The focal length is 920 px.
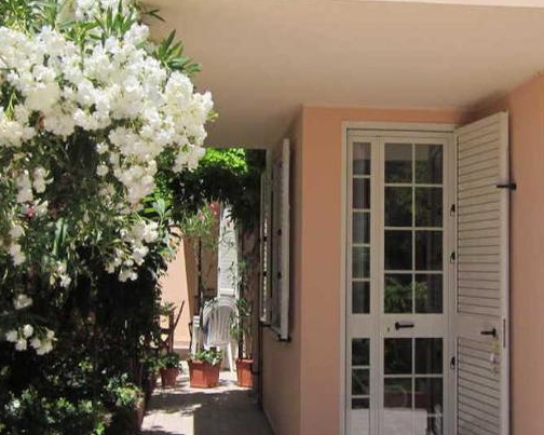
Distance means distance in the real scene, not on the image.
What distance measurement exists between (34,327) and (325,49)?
7.27 feet

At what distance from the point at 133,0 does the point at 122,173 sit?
89cm

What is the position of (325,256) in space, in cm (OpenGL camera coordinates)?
(41, -29, -694)

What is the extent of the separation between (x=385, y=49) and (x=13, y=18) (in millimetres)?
2173

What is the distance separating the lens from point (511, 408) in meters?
5.94

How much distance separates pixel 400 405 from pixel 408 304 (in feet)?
2.49

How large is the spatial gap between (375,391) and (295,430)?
0.71m

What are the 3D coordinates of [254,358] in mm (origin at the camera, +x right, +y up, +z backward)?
(-221, -1793, -11742)

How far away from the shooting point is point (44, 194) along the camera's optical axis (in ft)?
12.4

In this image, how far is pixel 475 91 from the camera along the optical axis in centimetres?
623

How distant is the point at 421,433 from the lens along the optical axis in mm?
6944

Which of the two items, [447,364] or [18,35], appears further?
[447,364]

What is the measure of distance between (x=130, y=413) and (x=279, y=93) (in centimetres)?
288

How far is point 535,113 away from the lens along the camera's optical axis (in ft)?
18.4

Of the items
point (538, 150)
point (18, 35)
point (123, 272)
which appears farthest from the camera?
point (538, 150)

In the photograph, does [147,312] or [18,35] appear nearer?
[18,35]

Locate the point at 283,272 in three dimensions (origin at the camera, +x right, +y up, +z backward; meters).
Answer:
(0.10, -0.46, -7.79)

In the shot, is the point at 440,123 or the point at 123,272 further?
the point at 440,123

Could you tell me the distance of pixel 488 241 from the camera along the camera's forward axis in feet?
20.5

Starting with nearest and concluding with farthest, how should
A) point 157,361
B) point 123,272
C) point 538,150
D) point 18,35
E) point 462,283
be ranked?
point 18,35 → point 123,272 → point 538,150 → point 462,283 → point 157,361

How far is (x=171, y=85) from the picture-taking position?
3744 millimetres

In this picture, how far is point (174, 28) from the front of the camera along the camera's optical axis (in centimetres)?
462

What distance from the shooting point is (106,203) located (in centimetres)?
377
